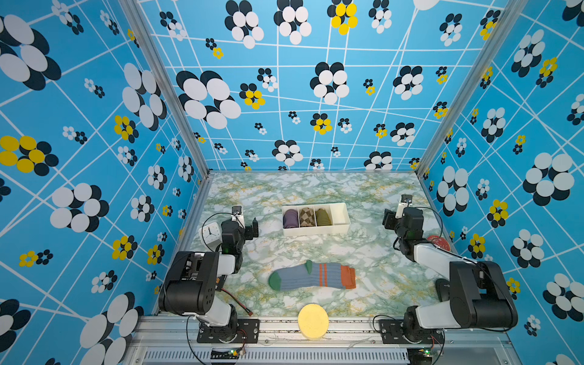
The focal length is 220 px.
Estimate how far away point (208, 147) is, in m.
1.141
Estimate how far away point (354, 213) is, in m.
1.057
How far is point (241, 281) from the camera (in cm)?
86.6
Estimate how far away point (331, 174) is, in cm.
121.9
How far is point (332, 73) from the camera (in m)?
0.878
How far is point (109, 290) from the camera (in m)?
0.649
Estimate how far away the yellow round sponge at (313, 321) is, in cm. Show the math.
Edge pixels: (298, 321), (328, 321)
True size ≈ 10.2 cm
Apparent size = 328 - 298 = 30 px
Depth = focal length · true size / apparent size = 220 · 10.2 / 30 = 74.8 cm
